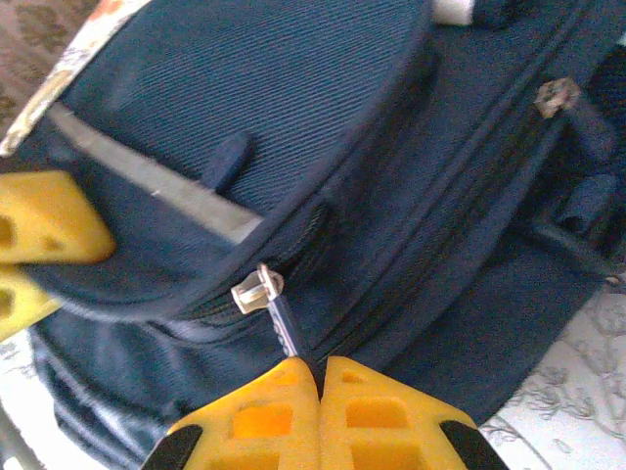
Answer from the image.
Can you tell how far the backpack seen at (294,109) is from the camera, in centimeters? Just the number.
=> 11.6
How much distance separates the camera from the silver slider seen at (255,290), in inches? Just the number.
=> 3.8
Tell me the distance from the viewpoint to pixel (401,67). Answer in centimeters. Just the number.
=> 10.6
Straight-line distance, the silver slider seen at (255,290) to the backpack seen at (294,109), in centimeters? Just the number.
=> 5.6
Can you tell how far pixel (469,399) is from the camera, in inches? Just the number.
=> 6.1
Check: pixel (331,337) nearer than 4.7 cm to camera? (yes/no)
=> no
